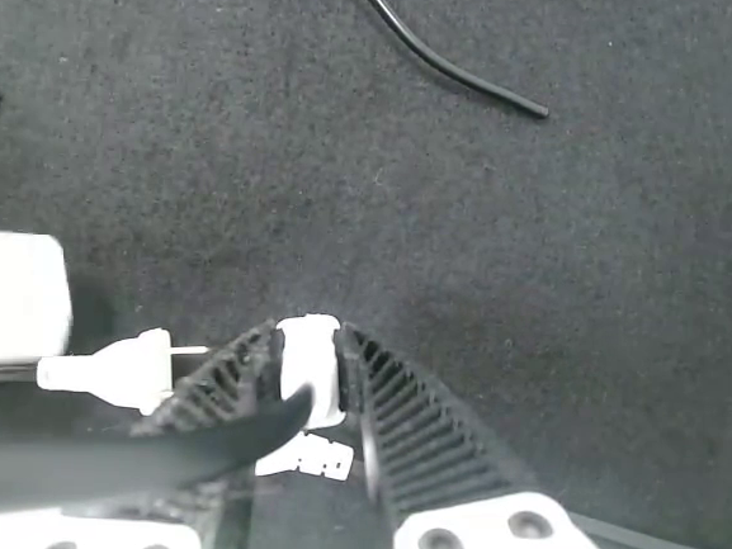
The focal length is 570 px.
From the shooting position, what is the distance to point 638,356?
182 mm

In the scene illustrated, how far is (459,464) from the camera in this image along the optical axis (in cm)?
9.1

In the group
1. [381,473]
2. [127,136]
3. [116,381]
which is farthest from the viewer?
[127,136]

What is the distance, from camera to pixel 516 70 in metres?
0.19

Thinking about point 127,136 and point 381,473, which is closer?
point 381,473

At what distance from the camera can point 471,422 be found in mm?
99

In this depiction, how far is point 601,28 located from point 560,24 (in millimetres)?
14

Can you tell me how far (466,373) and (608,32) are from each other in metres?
0.12

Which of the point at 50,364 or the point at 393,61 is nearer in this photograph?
the point at 50,364

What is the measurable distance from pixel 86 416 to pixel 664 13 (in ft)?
0.75

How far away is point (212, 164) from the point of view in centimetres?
18.6

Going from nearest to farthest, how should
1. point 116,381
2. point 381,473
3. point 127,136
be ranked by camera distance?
point 381,473
point 116,381
point 127,136

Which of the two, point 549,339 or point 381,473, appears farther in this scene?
point 549,339

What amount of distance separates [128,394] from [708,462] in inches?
6.82

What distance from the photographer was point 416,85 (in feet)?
0.63

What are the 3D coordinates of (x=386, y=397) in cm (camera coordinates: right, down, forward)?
(0.4, 2.3, 10.9)

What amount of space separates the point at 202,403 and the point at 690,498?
15.2 centimetres

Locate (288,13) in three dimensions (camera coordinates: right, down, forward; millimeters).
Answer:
(-26, -89, 195)

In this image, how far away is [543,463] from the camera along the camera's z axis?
0.18 meters

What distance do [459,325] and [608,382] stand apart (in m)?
0.05

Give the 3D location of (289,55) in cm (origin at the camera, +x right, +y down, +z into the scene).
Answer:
(-2.6, -7.4, 19.3)

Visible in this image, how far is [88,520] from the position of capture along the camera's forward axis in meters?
0.08

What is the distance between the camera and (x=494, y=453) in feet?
0.30
